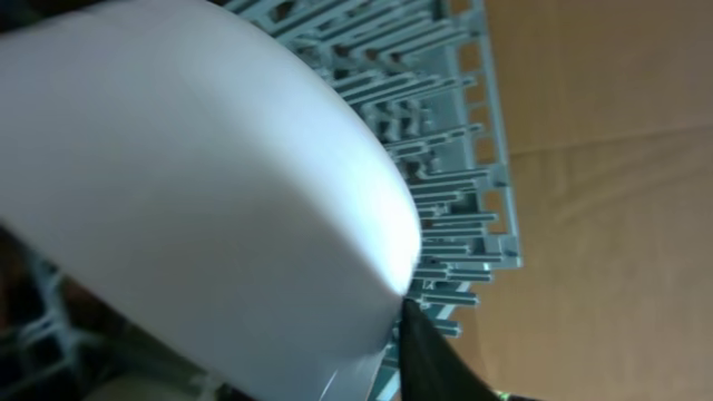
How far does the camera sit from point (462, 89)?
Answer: 461 millimetres.
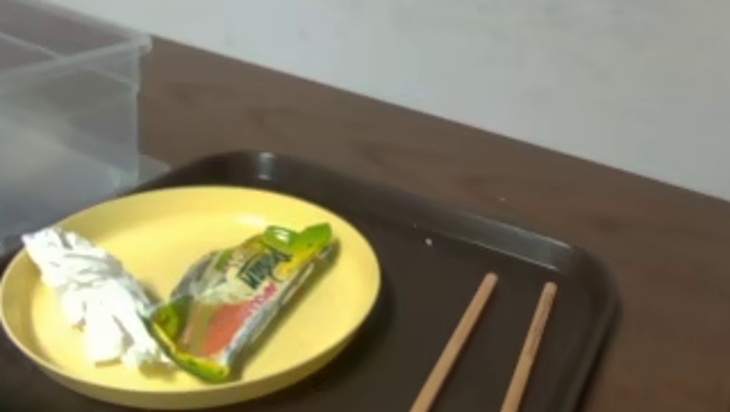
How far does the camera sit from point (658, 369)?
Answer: 376 millimetres.
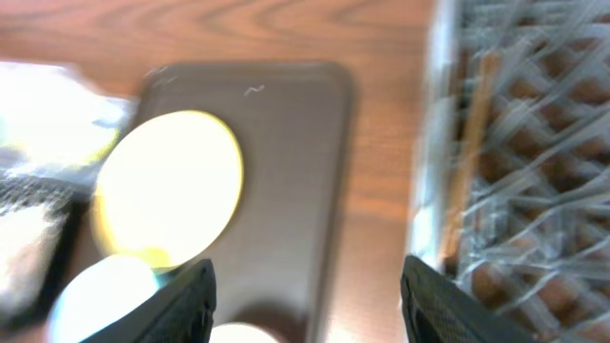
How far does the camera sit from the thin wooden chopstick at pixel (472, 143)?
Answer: 296 millimetres.
